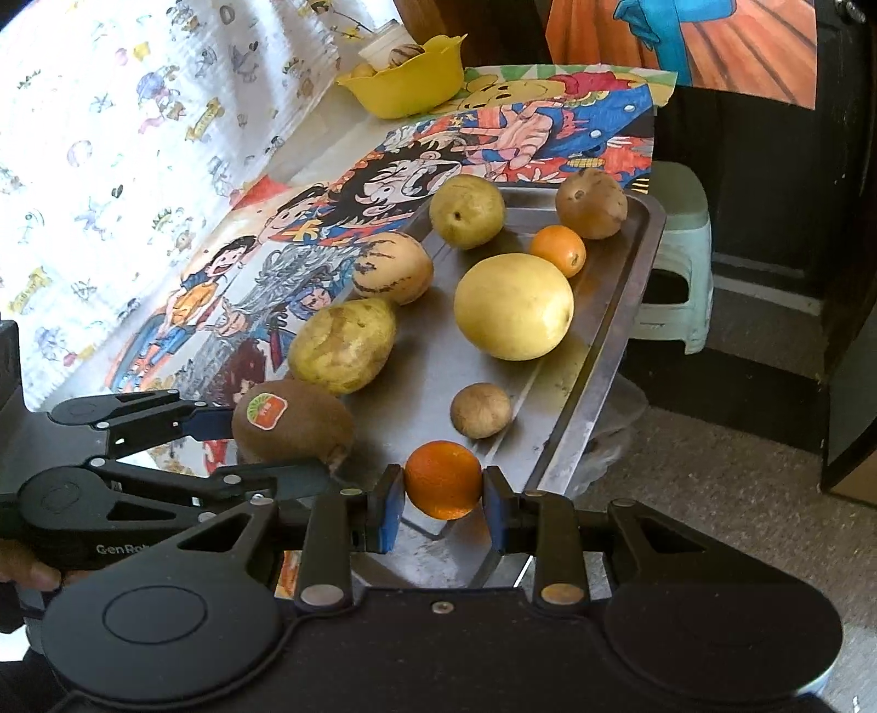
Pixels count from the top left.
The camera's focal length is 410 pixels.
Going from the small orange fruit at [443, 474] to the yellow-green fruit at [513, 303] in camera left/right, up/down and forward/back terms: 3.2 centimetres to the right, 6.6 centimetres up and 5.2 centimetres forward.
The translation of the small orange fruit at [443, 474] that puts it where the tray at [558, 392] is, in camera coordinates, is 5.8 centimetres to the right, 2.5 centimetres up and 6.7 centimetres forward.
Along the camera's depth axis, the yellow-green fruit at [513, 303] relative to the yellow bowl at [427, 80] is closer.
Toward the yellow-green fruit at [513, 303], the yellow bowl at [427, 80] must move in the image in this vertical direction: down.
